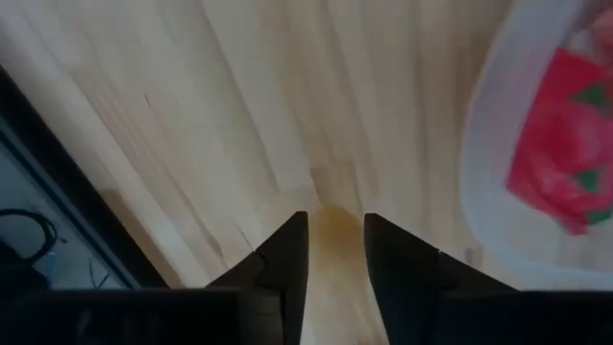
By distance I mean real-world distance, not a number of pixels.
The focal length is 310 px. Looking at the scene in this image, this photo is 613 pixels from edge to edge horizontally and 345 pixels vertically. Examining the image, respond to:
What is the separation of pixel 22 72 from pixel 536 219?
0.30 m

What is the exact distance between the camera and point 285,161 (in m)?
0.18

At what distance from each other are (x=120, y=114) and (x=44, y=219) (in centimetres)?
10.2

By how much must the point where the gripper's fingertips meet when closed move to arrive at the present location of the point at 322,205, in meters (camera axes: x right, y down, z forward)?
(-0.002, 0.000, 0.084)

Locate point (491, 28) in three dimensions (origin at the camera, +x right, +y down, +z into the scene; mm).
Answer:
(78, -62, 130)

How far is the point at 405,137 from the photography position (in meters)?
0.16

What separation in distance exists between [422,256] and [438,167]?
0.11 meters

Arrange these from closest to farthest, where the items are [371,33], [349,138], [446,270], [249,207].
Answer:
[446,270] < [371,33] < [349,138] < [249,207]

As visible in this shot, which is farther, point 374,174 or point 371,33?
point 374,174

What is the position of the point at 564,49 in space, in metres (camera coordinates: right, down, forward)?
(0.091, -0.045, 0.109)

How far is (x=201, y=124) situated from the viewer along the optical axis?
17.2 cm

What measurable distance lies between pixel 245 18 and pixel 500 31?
10.9 cm

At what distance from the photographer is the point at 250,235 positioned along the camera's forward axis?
216 millimetres

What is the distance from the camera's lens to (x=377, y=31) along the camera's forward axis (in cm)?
13.6

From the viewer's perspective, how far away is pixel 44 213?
0.21 metres

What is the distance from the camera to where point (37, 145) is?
18.8 cm

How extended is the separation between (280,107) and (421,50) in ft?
0.24

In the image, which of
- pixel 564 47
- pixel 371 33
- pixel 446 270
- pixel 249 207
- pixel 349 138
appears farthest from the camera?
pixel 249 207

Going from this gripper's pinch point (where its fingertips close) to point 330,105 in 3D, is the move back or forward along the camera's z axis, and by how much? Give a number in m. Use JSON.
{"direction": "forward", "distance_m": 0.048}

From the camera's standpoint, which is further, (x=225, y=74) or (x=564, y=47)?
(x=225, y=74)

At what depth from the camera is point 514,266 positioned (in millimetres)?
203

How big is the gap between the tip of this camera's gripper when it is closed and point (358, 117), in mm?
71

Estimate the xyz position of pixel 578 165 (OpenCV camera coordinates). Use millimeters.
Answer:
(96, -4, 109)

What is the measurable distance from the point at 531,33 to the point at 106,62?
0.19m

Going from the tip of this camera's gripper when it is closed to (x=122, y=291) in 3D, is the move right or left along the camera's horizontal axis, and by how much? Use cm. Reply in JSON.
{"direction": "left", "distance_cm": 3.1}

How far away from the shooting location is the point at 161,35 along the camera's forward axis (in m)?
0.15

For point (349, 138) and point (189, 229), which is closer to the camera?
point (349, 138)
